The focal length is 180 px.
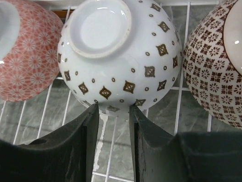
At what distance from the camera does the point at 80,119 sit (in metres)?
0.106

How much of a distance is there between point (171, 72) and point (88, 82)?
0.064m

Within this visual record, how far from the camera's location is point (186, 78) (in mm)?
149

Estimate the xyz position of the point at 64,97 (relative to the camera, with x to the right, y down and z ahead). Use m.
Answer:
(-0.073, 0.008, 0.234)

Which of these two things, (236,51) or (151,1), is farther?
(151,1)

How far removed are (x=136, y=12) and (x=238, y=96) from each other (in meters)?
0.086

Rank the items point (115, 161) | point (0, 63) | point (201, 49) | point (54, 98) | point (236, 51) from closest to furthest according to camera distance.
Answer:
point (236, 51) < point (201, 49) < point (0, 63) < point (115, 161) < point (54, 98)

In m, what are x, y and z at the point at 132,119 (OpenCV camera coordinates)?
(0.007, 0.018, 0.112)

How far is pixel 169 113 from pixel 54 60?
13.3 cm

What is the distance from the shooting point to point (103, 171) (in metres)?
0.203

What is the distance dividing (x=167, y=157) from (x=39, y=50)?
0.160 m

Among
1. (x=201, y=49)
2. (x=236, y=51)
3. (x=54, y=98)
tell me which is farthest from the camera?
(x=54, y=98)

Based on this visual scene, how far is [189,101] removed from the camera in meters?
0.196

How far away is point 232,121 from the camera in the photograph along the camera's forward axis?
0.128 metres

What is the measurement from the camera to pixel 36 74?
17.3 centimetres

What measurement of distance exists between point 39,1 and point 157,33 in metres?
0.158

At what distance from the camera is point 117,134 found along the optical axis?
0.680ft

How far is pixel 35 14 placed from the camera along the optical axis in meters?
0.169

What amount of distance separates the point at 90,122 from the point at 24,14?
12.9 centimetres

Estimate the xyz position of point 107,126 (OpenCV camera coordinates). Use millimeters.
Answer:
(-16, 41, 212)

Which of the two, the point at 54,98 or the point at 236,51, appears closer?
the point at 236,51

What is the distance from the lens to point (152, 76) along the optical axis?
13.1 cm

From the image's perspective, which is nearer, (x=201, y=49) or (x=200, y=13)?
(x=201, y=49)
